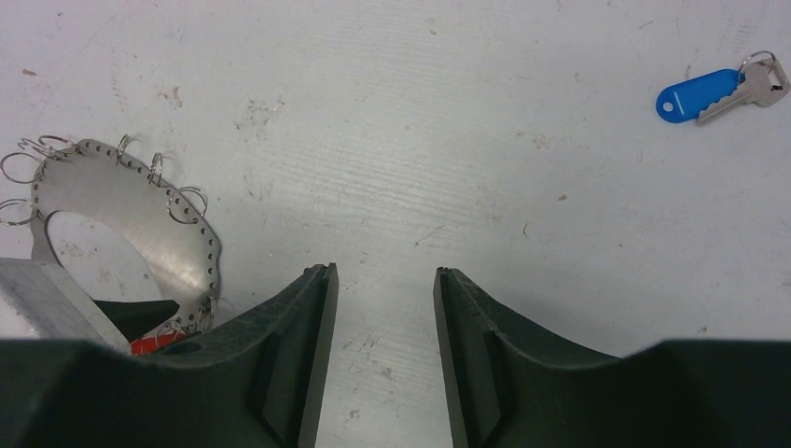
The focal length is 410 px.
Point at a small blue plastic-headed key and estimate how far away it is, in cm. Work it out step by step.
Pixel: (690, 95)
Endpoints: (693, 78), (703, 109)
Apparent size = sqrt((703 - 693)^2 + (109 - 78)^2) = 33 px
Actual size ≈ 1.9 cm
Distance = focal length * actual size / apparent size = 410 * 1.9 / 33 = 23.6 cm
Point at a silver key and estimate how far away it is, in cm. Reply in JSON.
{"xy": [756, 91], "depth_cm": 22.7}
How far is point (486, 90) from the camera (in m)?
0.252
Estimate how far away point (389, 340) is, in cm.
25.3
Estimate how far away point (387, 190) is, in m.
0.258
